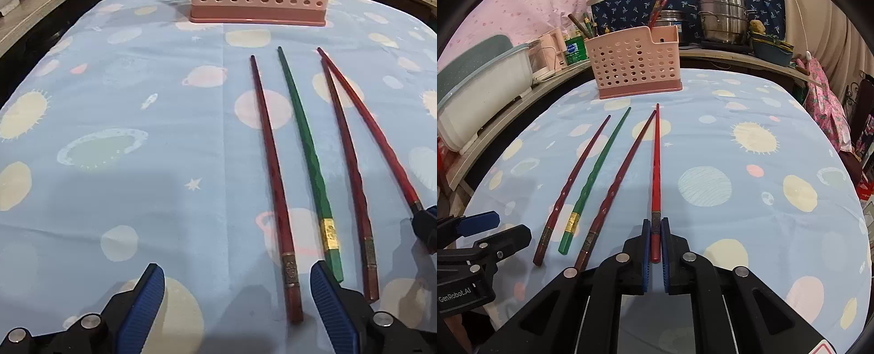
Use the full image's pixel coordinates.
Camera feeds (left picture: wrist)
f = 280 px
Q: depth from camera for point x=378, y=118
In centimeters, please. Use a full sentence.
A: Seen from the camera, point x=378, y=118 lies at a depth of 21.2 centimeters.
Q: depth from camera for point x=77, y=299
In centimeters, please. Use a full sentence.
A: Seen from the camera, point x=77, y=299 lies at a depth of 13.5 centimeters.
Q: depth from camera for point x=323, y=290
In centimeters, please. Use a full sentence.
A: Seen from the camera, point x=323, y=290 lies at a depth of 9.8 centimeters.
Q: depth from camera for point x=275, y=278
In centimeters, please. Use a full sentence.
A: Seen from the camera, point x=275, y=278 lies at a depth of 14.2 centimeters.
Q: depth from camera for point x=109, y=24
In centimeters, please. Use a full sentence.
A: Seen from the camera, point x=109, y=24 lies at a depth of 33.1 centimeters.
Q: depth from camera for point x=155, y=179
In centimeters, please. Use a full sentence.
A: Seen from the camera, point x=155, y=179 lies at a depth of 18.0 centimeters.
